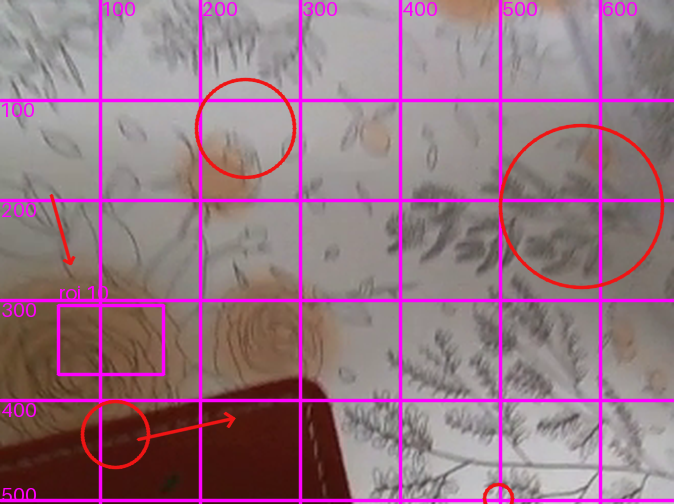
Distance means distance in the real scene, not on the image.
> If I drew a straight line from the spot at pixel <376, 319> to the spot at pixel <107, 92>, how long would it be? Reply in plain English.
Just about 79 millimeters.
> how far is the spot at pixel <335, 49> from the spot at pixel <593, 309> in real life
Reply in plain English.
My estimate is 107 millimeters.
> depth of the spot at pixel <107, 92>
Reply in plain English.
Somewhere near 177 millimeters.
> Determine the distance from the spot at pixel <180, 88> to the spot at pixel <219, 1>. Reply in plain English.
It comes to 28 millimeters.
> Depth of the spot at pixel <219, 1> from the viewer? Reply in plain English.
Close to 201 millimeters.
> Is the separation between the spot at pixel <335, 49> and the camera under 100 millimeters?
no
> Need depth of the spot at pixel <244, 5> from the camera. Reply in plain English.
The depth is 204 millimeters.
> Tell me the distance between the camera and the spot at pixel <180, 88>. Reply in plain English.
It's about 187 millimeters away.
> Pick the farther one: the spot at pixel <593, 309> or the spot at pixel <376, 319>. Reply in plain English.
Probably the spot at pixel <593, 309>.
